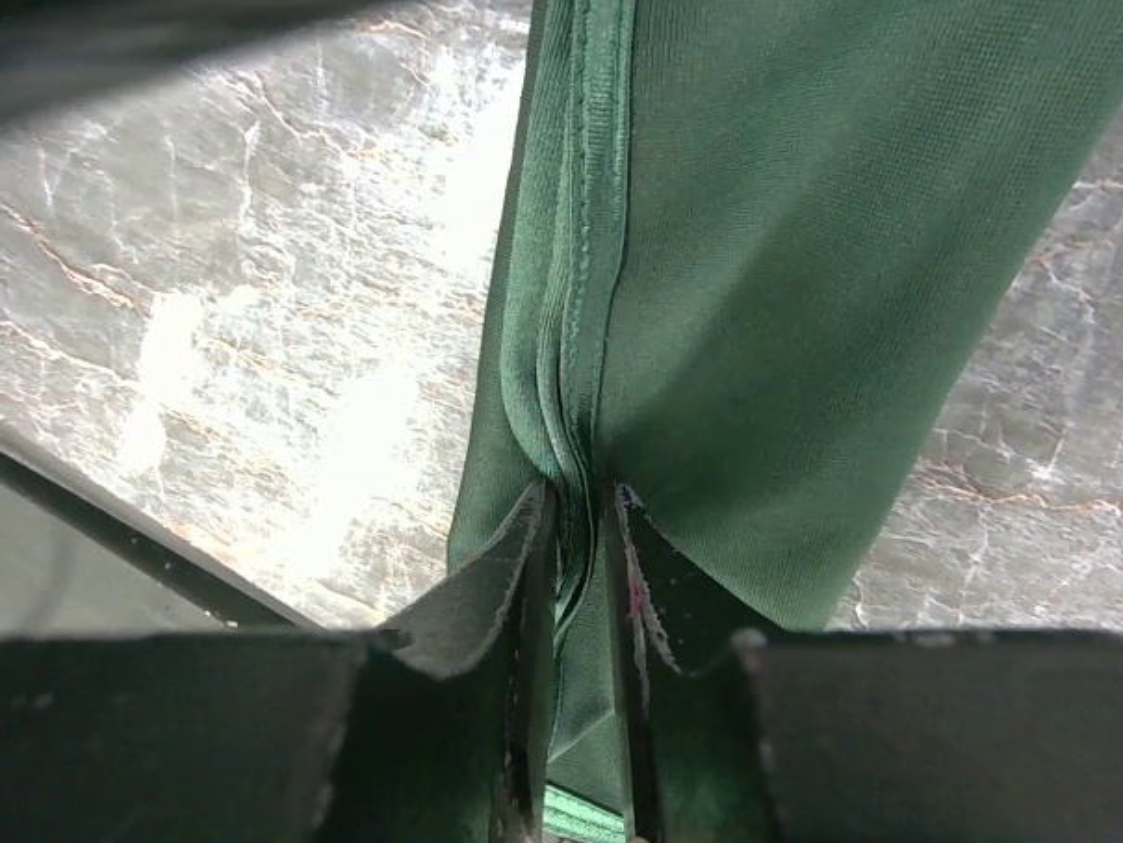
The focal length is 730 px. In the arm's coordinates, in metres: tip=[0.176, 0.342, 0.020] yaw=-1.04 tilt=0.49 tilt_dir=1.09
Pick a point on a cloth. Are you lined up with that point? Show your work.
Cloth: at (793, 164)
Where the gripper would land: (581, 500)
Error right in the image ≈ 0.035 m
Error up in the image ≈ 0.067 m
Image right, in the arm's axes = (cos(yaw), sin(yaw)) = (cos(-1.04), sin(-1.04)) = (0.506, -0.862)
Image up, in the arm's axes = (-sin(yaw), cos(yaw)) = (0.862, 0.506)
Move = error right × image right + error up × image up = 0.035 × (0.506, -0.862) + 0.067 × (0.862, 0.506) = (0.075, 0.004) m
Target = tip + move = (0.176, 0.342) + (0.075, 0.004) = (0.251, 0.346) m
Distance to move = √(0.075² + 0.004²) = 0.075 m
Lined up (within 0.02 m)? 0.075 ≥ 0.02, so no
